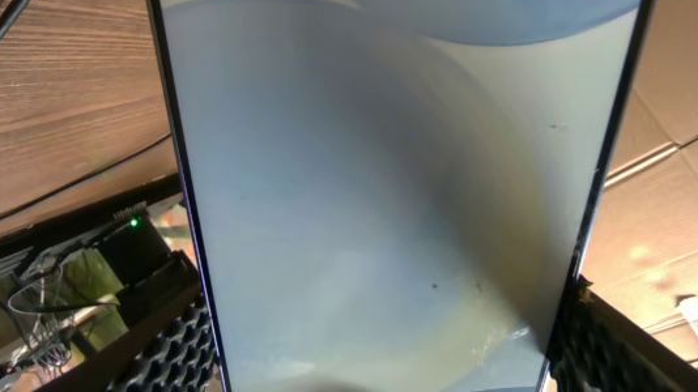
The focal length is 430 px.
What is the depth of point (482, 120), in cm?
6.9
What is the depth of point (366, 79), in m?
0.067
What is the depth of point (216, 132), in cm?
7.1
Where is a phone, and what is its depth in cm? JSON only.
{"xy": [396, 54], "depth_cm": 6.5}
